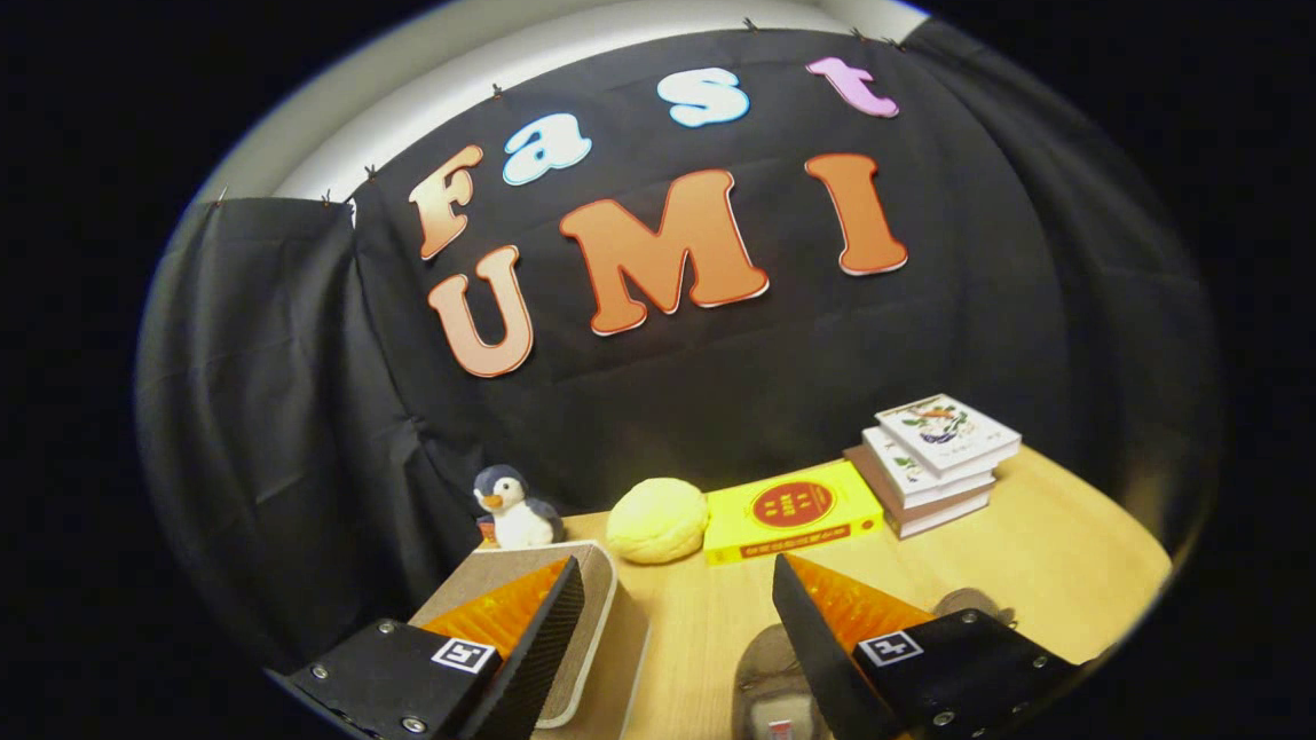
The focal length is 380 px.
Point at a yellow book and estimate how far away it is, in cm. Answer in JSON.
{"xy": [808, 508], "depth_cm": 54.4}
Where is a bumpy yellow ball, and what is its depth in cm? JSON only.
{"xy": [660, 513], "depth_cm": 53.7}
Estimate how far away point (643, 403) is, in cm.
81.1
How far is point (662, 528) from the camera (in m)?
0.527
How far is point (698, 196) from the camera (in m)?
0.644
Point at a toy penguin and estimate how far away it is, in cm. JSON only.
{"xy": [527, 519], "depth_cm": 63.0}
